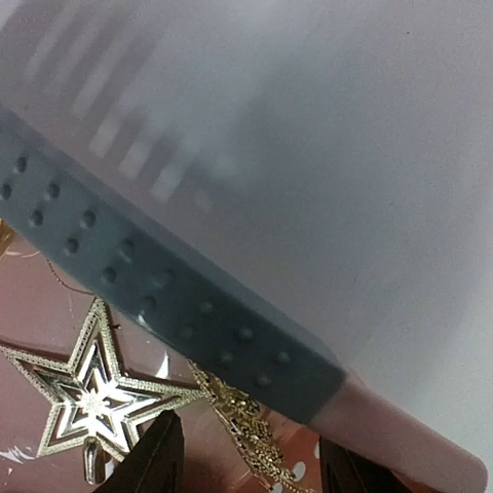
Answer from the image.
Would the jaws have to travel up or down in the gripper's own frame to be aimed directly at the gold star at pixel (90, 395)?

You'd move down.

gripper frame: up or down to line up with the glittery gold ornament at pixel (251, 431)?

Go down.

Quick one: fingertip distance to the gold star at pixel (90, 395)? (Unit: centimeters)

Estimated at 7.5 centimeters.

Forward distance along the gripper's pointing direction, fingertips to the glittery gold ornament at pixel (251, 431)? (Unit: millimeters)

Roughly 23 millimeters.

